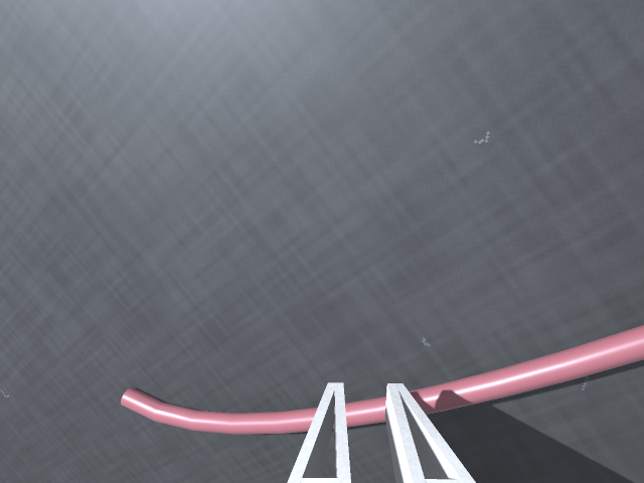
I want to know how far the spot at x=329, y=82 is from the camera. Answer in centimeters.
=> 10.0 cm
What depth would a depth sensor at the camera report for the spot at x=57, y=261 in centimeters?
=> 15.0 cm
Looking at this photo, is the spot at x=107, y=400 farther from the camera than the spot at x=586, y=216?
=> yep
